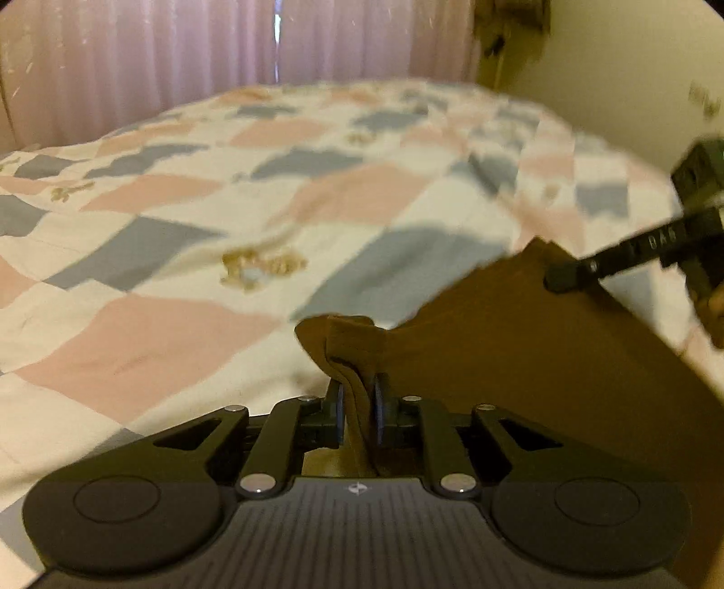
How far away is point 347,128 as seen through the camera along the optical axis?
0.545m

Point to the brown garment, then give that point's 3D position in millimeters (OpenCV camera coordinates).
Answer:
(520,344), at (97, 24, 190)

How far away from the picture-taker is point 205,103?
0.644m

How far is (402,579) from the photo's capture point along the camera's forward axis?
0.036 meters

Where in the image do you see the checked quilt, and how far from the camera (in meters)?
(180,271), 0.259 meters

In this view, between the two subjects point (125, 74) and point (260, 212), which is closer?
point (260, 212)

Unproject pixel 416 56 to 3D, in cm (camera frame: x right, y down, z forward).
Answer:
(28.3, -126.0, 135.8)

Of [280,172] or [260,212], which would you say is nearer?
[260,212]

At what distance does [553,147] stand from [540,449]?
77.9 cm

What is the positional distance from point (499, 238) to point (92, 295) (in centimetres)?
38.8

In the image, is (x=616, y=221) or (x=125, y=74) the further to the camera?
(x=125, y=74)

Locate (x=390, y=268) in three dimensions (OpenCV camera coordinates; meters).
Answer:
(0.024, -0.030, 0.277)

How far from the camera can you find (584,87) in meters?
1.237

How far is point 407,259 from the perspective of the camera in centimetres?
28.5

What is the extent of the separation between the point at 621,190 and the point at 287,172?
604 mm

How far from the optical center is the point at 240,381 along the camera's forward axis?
194mm

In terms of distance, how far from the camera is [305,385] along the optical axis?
0.657ft

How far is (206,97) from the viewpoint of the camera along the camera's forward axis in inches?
43.10

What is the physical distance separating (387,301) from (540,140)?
2.280 feet
